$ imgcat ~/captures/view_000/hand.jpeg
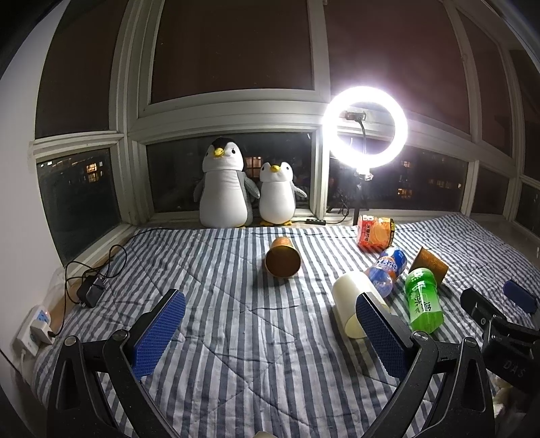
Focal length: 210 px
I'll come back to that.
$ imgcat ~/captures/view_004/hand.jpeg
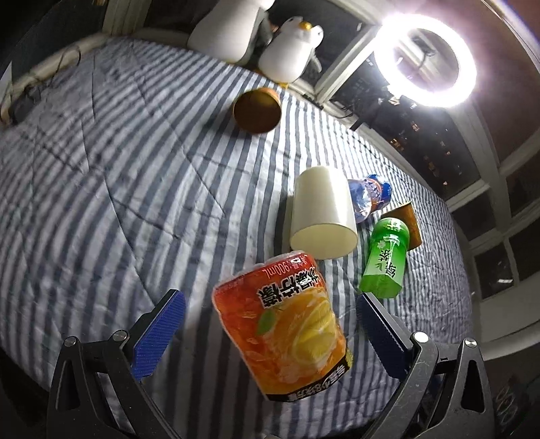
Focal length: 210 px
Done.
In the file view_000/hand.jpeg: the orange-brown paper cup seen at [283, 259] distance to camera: 425 mm
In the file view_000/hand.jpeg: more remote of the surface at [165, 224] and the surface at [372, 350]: the surface at [165, 224]
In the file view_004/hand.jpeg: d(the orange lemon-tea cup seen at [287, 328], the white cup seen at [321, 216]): 118 mm
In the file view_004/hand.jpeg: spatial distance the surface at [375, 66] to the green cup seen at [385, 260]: 586 mm
